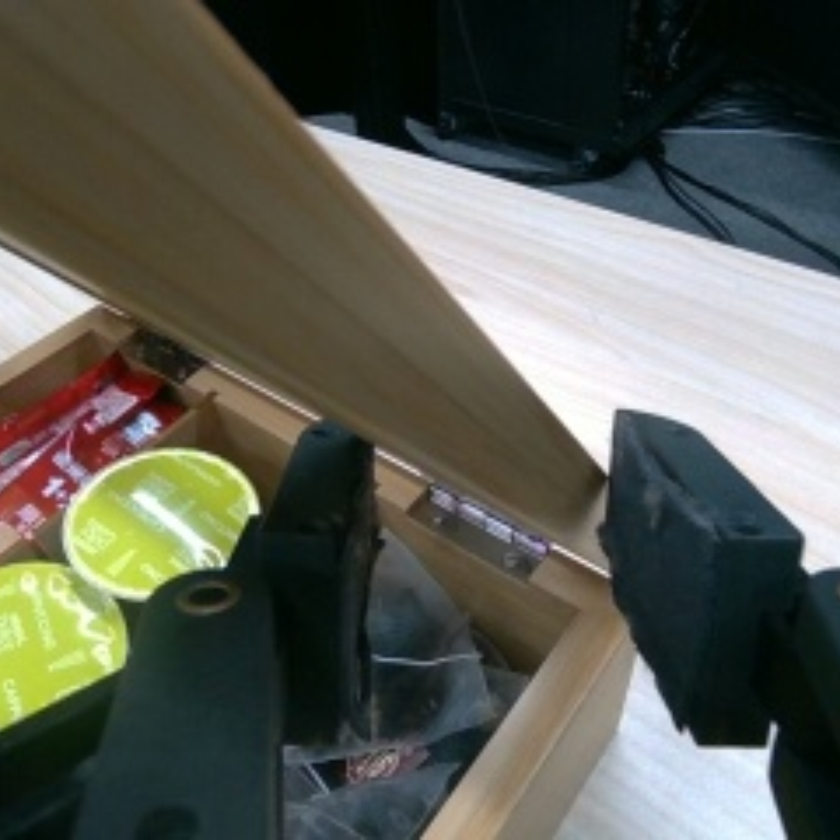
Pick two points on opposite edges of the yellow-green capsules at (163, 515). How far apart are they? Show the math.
Actual span ≈ 5.2 cm
Opposite edges: (67, 559), (246, 479)
Span in the image = sqrt((246 - 67)^2 + (559 - 479)^2) = 196 px
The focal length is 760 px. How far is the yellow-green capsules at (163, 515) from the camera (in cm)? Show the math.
Distance from the camera = focal length * actual span / span in the image = 760 * 5.2 / 196 = 20.2 cm
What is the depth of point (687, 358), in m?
0.359
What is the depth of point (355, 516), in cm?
7.9
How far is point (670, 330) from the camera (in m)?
0.376
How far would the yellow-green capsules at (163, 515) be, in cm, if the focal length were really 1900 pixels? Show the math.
Distance from the camera = focal length * actual span / span in the image = 1900 * 5.2 / 196 = 50.4 cm
